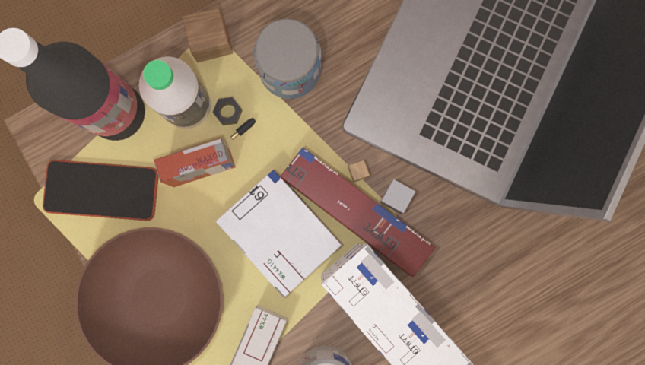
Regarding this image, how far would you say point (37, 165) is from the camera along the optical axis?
2.899 feet

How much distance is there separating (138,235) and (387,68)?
379mm

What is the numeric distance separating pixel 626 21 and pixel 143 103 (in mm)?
601

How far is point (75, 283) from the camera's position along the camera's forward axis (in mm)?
1562

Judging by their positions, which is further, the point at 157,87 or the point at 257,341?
the point at 257,341

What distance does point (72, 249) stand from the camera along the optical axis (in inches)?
61.78

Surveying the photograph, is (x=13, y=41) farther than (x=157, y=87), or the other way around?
(x=157, y=87)

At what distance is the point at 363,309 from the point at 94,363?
1083mm

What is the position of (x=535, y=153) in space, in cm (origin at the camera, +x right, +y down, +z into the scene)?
(26.4, -3.5, 84.3)

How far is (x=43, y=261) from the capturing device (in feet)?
5.139

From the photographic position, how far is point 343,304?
0.663 meters

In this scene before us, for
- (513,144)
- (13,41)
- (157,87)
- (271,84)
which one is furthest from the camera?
(513,144)

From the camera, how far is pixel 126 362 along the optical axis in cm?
82.3

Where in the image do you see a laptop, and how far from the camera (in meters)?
(513,99), 0.881 meters

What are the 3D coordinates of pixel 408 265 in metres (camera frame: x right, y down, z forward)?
(0.106, 0.101, 0.836)

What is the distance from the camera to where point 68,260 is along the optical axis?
5.141ft

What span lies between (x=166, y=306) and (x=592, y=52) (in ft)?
2.017

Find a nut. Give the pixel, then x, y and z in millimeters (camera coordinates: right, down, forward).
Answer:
(224, 103), at (-127, -101, 878)

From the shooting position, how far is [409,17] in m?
0.891
